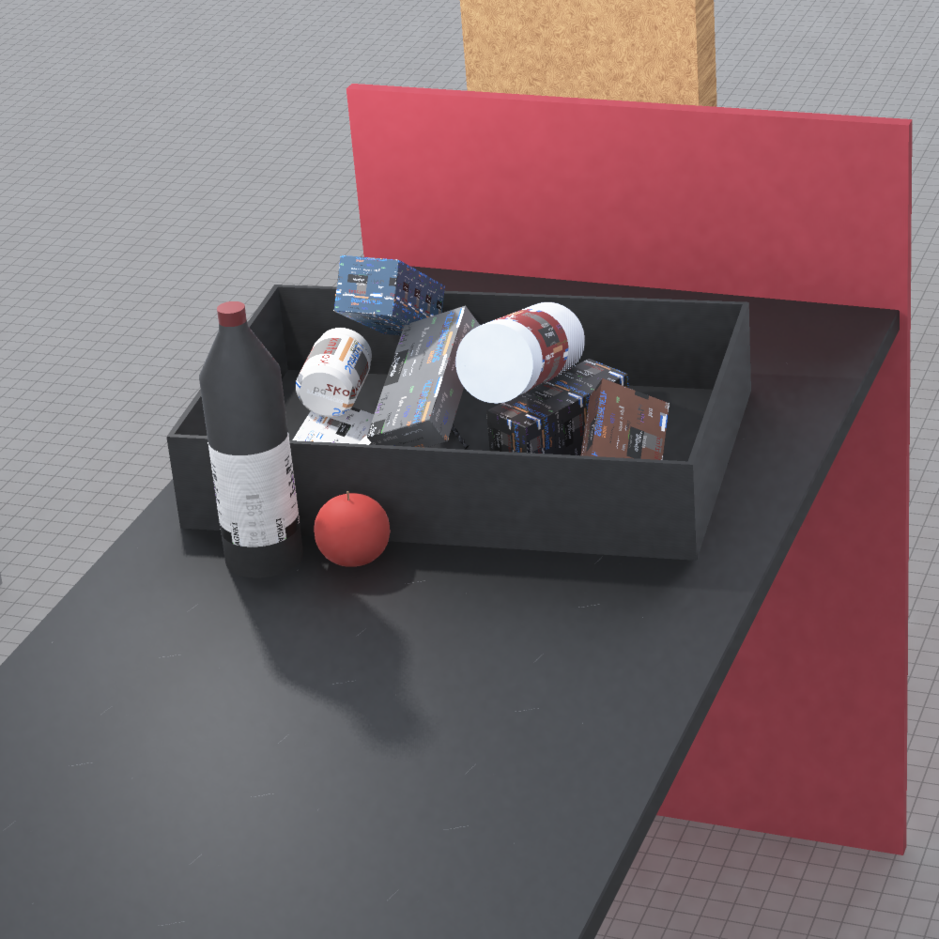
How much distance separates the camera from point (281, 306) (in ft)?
10.627

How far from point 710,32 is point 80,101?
2693 millimetres

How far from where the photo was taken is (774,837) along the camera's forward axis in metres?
3.789

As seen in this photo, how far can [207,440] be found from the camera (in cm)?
288.7

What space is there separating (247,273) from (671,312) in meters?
2.685

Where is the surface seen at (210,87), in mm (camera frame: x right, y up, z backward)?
(-676, 998, -6722)

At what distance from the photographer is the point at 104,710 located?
264.1 centimetres

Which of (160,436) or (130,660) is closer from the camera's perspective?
(130,660)

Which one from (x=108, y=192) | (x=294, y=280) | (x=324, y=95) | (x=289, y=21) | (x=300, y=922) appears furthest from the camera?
(x=289, y=21)

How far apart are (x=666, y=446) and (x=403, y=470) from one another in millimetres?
359

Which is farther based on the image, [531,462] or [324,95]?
[324,95]

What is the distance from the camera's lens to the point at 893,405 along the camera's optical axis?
337.6 centimetres

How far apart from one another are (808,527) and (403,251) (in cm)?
67.1

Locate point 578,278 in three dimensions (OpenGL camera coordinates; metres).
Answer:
(0.147, 0.257, -3.453)

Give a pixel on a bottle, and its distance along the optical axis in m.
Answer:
(250, 451), 2.769 m

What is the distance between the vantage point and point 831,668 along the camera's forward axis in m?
3.614

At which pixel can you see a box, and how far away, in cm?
(385, 293), 295.6 cm

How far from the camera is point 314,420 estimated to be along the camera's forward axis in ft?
9.926

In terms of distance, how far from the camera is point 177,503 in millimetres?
2940
